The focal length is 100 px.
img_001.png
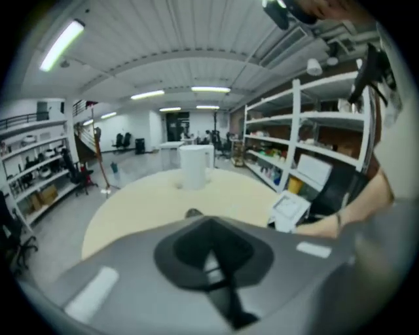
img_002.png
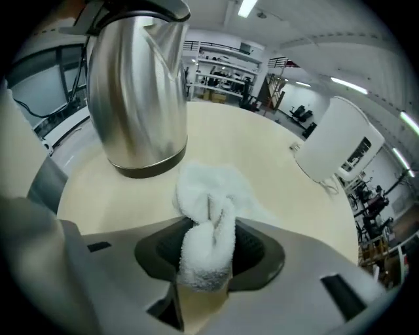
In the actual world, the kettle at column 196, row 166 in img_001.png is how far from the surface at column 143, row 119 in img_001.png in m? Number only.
5.11
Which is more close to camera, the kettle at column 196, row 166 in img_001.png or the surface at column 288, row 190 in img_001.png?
kettle at column 196, row 166 in img_001.png
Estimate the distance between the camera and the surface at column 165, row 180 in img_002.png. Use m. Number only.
0.15
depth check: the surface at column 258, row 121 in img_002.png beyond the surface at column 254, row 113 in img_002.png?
no
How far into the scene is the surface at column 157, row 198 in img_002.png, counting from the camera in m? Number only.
0.12
